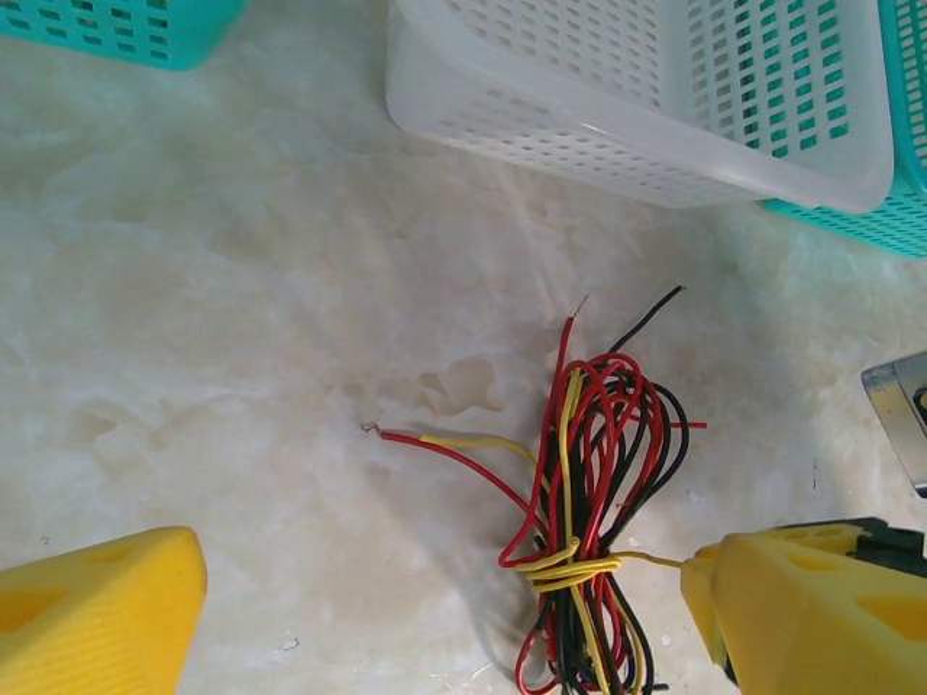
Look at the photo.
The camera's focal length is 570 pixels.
1. Need the left-right offset of the white basket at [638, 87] wrt the fingertips. (Unit: meters) Format: JSON Count right as positive.
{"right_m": 0.110}
2. If we only count the gripper's forward direction, how far is the white basket from the fingertips in meters? Format: JSON
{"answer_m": 0.315}
